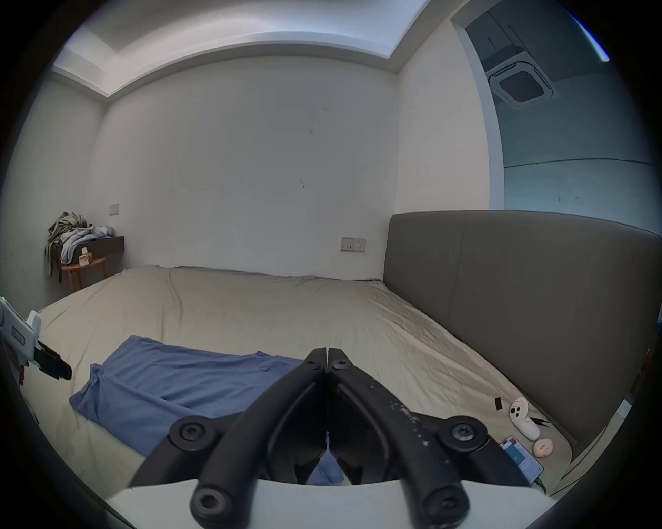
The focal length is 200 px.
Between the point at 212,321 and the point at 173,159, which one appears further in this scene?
the point at 173,159

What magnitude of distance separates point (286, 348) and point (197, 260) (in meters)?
1.12

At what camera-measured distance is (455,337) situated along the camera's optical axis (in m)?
0.63

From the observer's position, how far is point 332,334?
66.8 cm

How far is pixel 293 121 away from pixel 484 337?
161.4 centimetres

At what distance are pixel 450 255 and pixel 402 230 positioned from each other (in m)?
0.47

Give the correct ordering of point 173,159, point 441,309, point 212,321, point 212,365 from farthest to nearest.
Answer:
point 173,159 > point 441,309 > point 212,321 > point 212,365

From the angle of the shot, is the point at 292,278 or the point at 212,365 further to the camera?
the point at 292,278

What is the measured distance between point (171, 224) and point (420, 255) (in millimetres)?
1698

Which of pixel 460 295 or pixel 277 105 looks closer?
pixel 460 295

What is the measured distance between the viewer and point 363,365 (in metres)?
0.51

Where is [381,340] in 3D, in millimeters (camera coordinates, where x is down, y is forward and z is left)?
(266, 647, -179)

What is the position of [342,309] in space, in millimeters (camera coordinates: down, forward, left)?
(205, 894, -51)

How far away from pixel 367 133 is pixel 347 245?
0.86 meters

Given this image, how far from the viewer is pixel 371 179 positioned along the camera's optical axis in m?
1.29

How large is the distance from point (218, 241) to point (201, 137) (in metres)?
0.83

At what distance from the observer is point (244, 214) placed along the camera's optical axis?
1.22 metres

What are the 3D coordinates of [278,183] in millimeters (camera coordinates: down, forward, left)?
(-553, 1212, 356)

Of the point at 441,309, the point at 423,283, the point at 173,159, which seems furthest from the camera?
the point at 173,159

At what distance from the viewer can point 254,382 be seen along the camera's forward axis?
38.4 cm

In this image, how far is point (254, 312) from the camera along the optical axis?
0.75 m

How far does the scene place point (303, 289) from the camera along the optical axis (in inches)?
43.63

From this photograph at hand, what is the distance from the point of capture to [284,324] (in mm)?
695
